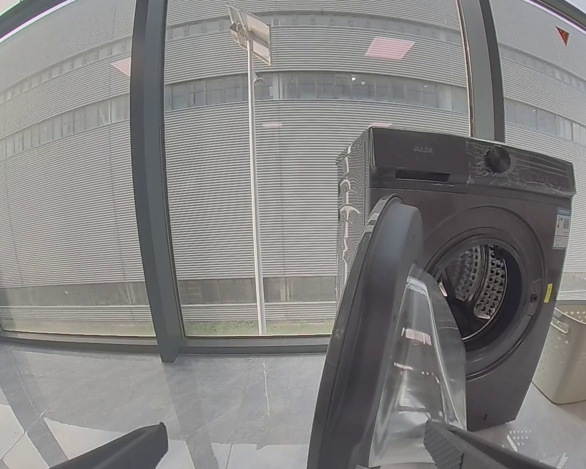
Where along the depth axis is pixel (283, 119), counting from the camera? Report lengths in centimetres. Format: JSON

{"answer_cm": 114.5}

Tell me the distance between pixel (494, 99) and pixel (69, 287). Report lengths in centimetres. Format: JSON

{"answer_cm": 221.1}

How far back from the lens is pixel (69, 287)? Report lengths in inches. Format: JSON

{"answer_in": 47.1}

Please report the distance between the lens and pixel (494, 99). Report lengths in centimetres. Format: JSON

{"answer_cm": 99.5}

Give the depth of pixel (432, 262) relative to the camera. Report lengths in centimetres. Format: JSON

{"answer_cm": 56.0}

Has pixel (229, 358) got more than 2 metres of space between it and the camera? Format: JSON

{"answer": false}

